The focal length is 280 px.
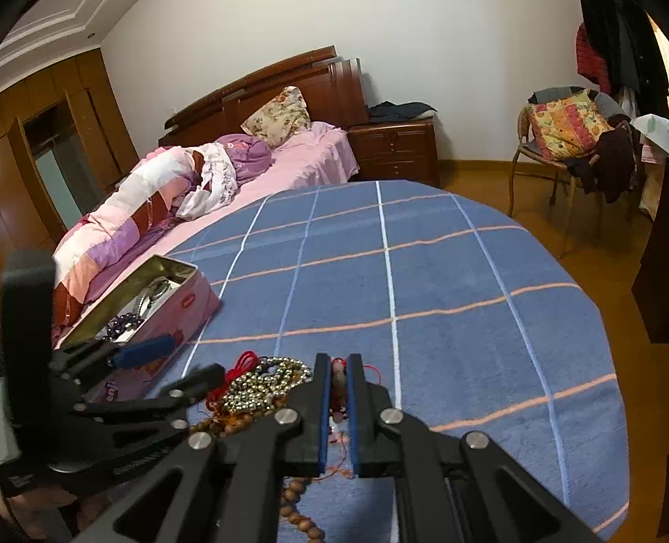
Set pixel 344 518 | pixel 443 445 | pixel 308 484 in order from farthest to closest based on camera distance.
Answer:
pixel 308 484 > pixel 344 518 > pixel 443 445

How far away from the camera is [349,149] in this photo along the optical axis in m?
1.57

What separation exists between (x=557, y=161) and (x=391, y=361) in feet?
4.01

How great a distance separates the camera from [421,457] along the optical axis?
54 millimetres

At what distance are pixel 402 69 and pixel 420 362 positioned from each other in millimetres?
2005

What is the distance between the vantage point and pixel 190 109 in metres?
1.91

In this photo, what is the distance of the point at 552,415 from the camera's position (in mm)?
101

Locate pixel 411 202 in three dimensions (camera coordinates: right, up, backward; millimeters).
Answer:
(92, 84, -322)

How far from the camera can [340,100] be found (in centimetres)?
155.5

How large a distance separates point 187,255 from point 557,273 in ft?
1.50

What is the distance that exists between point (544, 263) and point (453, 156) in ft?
6.39

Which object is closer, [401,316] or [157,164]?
[401,316]

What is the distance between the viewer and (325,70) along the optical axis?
4.906ft

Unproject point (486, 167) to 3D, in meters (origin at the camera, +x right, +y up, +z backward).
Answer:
(1.120, 0.787, -1.748)

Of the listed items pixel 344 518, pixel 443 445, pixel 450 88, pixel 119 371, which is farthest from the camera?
pixel 450 88

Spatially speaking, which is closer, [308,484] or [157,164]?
[308,484]

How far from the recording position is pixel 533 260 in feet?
0.64

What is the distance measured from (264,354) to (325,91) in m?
1.83

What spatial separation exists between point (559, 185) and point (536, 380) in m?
1.96

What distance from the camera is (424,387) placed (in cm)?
15.1

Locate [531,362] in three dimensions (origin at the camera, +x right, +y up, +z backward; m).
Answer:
(0.121, -0.053, -0.132)

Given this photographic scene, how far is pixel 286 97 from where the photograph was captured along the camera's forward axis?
155.5 cm

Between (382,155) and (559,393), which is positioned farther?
(382,155)
